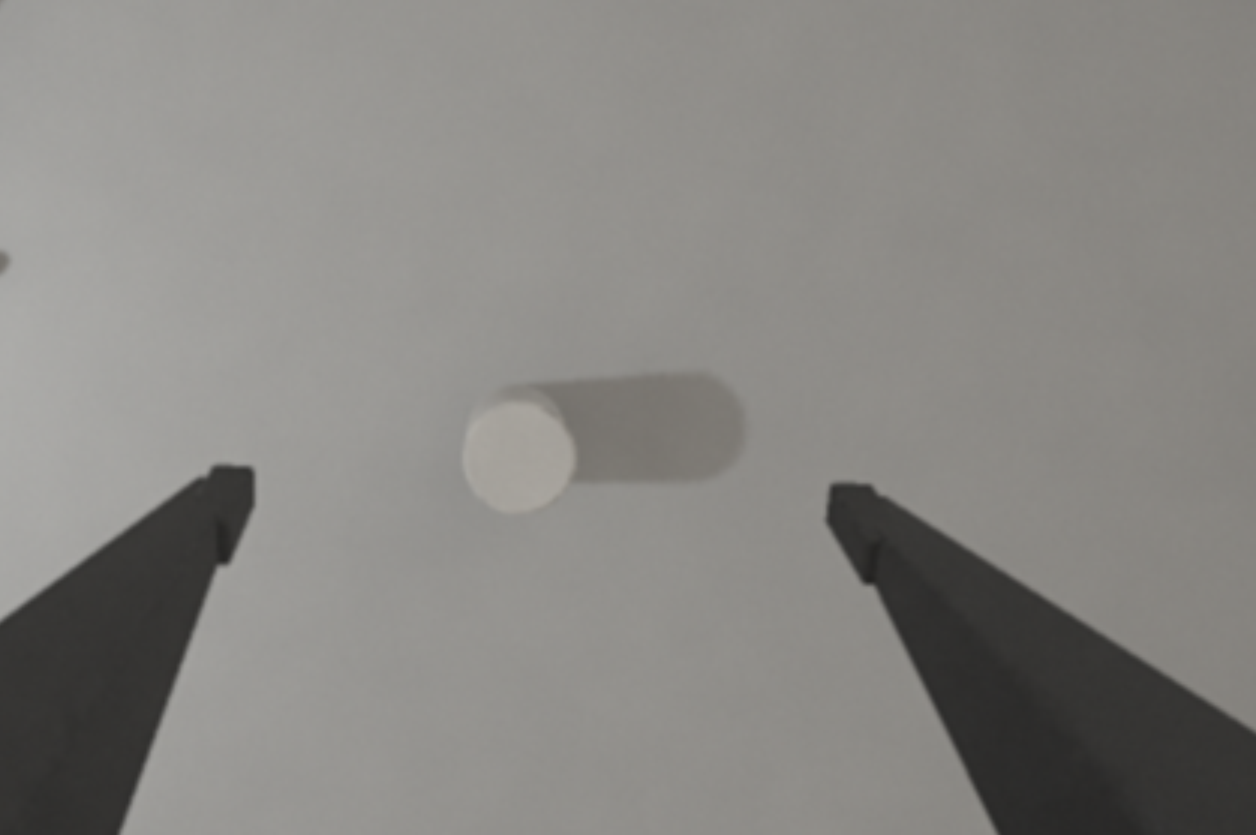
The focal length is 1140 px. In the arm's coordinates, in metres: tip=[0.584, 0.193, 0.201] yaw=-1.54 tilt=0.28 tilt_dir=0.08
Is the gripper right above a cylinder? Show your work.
Cylinder: pixel (518, 452)
Spot straight below the gripper: (511, 368)
Offset right in the image ≈ 0.001 m
Offset up in the image ≈ -0.022 m
Image right, in the arm's axes = (cos(yaw), sin(yaw)) = (cos(-1.54), sin(-1.54)) = (0.031, -1.000)
Image up, in the arm's axes = (-sin(yaw), cos(yaw)) = (1.000, 0.031)
Move = offset right × image right + offset up × image up = 0.001 × (0.031, -1.000) + (-0.022) × (1.000, 0.031) = (-0.022, -0.002) m
Target = tip + move = (0.584, 0.193) + (-0.022, -0.002) = (0.562, 0.191) m
Length of the move = √((-0.022)² + (-0.002)²) = 0.022 m
Lined up (within 0.02 m)? 0.022 ≥ 0.02, so no
